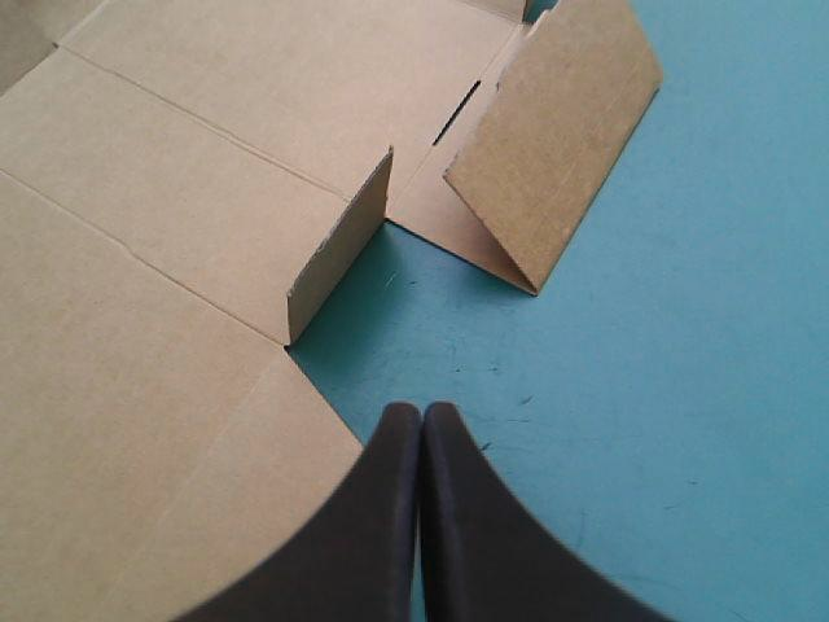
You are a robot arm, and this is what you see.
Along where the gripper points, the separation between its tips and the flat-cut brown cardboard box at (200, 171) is 11.9in.
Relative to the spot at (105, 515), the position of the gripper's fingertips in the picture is higher.
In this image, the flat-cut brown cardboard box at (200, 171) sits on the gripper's left.
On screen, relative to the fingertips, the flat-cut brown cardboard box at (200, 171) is higher.
